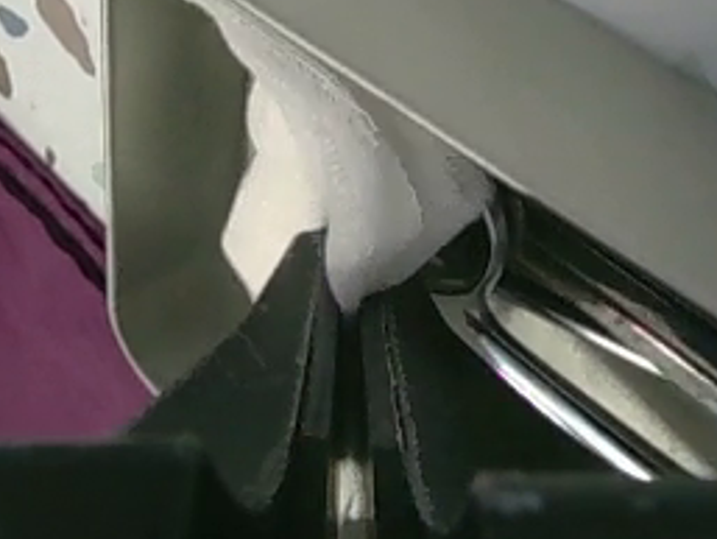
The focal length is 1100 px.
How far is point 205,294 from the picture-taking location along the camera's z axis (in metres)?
0.19

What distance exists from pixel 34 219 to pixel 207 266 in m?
0.07

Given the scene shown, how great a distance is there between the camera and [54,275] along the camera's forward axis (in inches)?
10.08

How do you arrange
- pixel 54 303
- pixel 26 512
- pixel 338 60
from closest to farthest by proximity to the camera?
pixel 26 512 < pixel 338 60 < pixel 54 303

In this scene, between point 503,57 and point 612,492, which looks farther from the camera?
point 503,57

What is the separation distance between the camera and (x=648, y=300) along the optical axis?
0.14 meters

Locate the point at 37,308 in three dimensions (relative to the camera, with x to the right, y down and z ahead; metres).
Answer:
(-0.079, 0.009, 0.275)

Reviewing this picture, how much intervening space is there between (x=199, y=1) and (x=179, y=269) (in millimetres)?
63

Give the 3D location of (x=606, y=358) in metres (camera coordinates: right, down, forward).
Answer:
(0.032, 0.011, 0.145)

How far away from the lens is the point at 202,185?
17.8 cm

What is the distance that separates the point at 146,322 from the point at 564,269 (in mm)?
76

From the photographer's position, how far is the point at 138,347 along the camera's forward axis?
0.18 meters

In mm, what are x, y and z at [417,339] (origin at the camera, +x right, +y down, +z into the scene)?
(6, 6, 105)

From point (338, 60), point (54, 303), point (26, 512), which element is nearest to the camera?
point (26, 512)

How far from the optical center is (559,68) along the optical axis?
0.378 ft

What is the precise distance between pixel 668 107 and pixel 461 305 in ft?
0.16

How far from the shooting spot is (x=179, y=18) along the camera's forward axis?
14.8 centimetres

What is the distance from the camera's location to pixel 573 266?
14.1 cm

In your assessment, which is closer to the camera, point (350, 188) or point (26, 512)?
point (26, 512)

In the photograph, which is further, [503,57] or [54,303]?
[54,303]

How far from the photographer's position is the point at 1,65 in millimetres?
238

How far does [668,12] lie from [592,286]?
1.52 inches

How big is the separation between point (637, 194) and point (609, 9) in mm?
28
